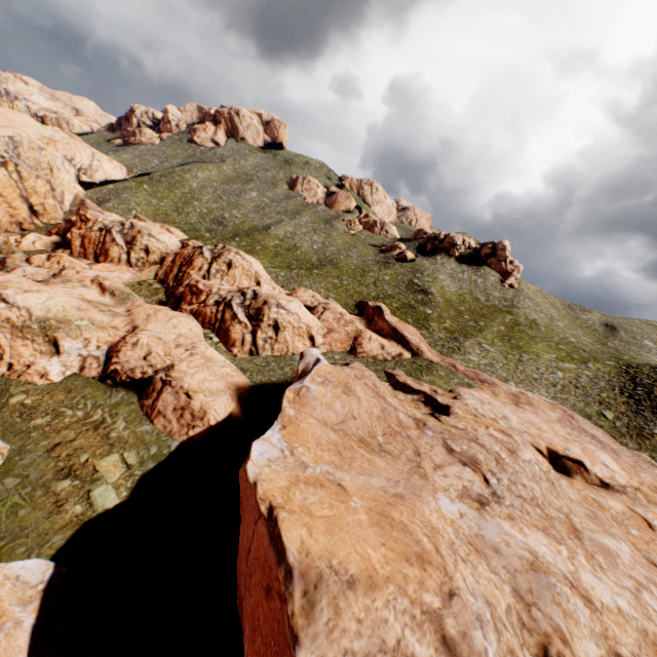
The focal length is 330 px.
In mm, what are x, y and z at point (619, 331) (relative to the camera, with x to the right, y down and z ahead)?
(61628, 543, 69562)

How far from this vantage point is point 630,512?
2292 cm

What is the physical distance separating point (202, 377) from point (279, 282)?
1220 inches

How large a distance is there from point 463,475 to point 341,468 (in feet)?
25.1

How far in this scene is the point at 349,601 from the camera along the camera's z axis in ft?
32.9

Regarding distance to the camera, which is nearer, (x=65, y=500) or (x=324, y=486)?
(x=324, y=486)

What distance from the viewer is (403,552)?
41.0 ft

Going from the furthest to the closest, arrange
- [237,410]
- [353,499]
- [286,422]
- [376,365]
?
[376,365] → [237,410] → [286,422] → [353,499]

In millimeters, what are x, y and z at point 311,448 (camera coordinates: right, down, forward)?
(-952, 6724, 18469)

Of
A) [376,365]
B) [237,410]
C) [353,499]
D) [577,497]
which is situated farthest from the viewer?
[376,365]

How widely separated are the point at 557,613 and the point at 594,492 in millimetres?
15216

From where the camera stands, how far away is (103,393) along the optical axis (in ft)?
94.1

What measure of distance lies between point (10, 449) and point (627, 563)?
39.1 metres

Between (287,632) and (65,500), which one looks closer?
(287,632)

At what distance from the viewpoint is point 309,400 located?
23578 millimetres

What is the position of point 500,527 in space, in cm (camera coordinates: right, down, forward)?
(863, 997, 1648)

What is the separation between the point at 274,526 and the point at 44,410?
993 inches

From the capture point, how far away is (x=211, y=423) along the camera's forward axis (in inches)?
1040

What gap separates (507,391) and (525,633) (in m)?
29.1

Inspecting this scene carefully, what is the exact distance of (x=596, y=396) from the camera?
40281 millimetres

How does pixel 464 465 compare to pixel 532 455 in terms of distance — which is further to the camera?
pixel 532 455

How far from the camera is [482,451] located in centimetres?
2119

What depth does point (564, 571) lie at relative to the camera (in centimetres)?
1512
